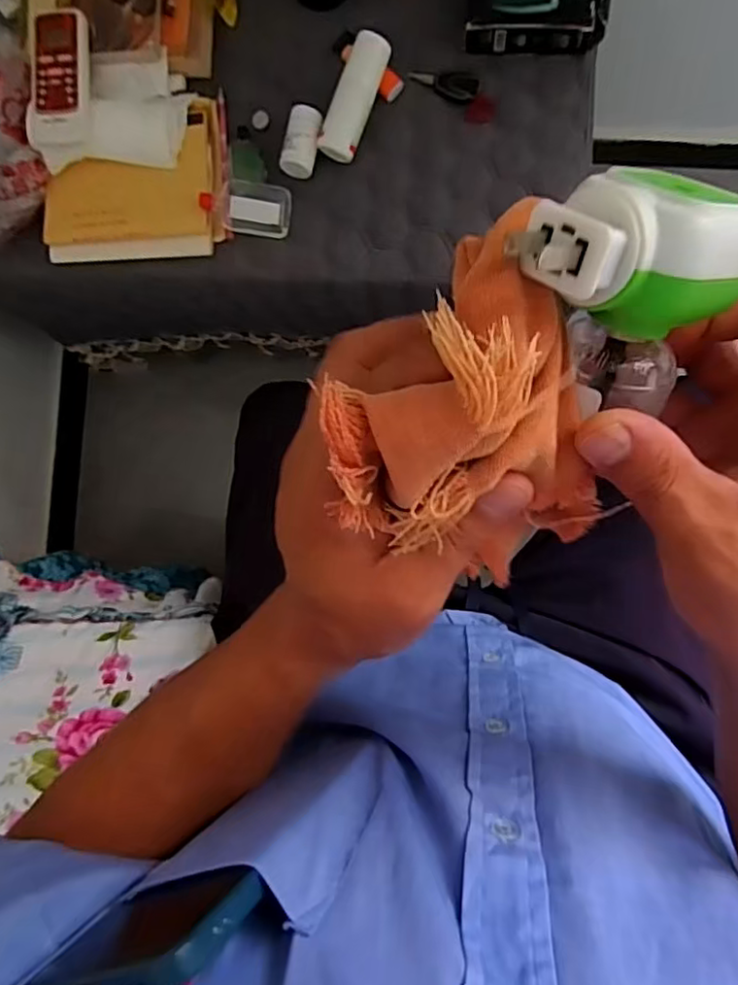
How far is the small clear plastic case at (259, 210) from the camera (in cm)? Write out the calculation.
Opposite edges: (228, 210), (291, 210)
Real span parallel to the image plane ≈ 6.6 cm
Span in pixels = 291 - 228 = 63 px
Focal length ≈ 620 px
Distance = focal length * real span / span in pixels = 620 * 6.6 / 63 = 65.0 cm
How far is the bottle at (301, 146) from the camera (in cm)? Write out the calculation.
Opposite edges: (308, 105), (293, 179)
Real span parallel to the image plane ≈ 7.8 cm
Span in pixels = sqrt((308 - 293)^2 + (179 - 105)^2) = 76 px
Distance = focal length * real span / span in pixels = 620 * 7.8 / 76 = 63.6 cm
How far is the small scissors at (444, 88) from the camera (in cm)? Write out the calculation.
Opposite edges: (408, 80), (479, 80)
Real span parallel to the image plane ≈ 7.3 cm
Span in pixels = 479 - 408 = 71 px
Distance = focal length * real span / span in pixels = 620 * 7.3 / 71 = 63.7 cm
